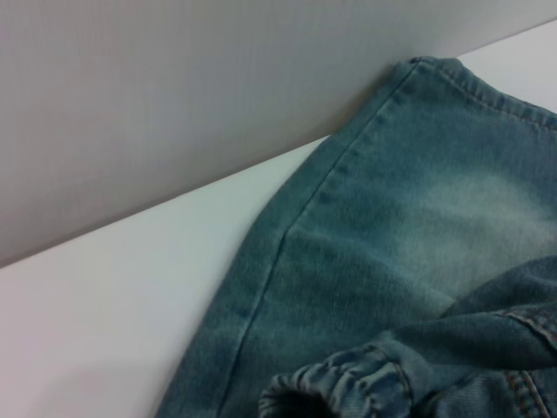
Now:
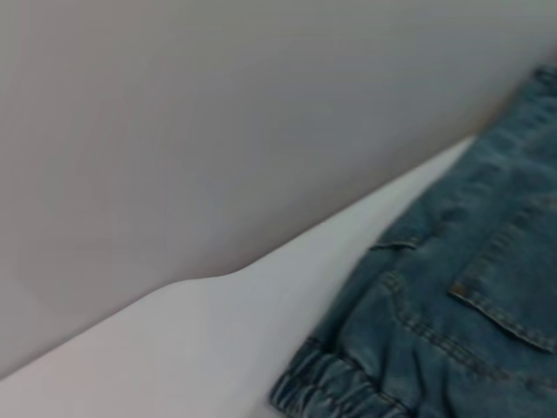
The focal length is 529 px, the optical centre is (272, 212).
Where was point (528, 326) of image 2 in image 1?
out of view
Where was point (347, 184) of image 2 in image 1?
[114, 183]
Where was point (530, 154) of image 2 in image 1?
[378, 178]
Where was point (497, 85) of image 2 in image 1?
[361, 73]
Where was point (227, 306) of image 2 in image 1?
out of view
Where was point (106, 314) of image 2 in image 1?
out of view
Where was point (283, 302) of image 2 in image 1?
out of view
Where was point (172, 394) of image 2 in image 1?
out of view
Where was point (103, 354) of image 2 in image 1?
out of view
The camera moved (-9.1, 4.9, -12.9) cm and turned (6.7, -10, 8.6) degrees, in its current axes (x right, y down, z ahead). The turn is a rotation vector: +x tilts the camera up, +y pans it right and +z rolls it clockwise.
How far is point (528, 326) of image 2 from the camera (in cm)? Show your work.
In image 1: out of view, so can't triangulate
Depth ≈ 31.5 cm
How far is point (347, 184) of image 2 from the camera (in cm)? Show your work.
In image 1: (114, 183)
Lens distortion: small
With the camera's turn undone = (114, 183) rotated by (-6.7, 10, -8.6) degrees = (212, 261)
Disparity in x = 212 - 347 = -135 px
Pixels from centre = 212 - 272 = -60 px
Depth = (focal length * move right - pixels from centre * move ahead) / disparity = (529 * (-9.1) - (-60) * (-12.9)) / (-135) = (-4813.9 - 774) / (-135) = -5587.9 / (-135) = 41.4 cm
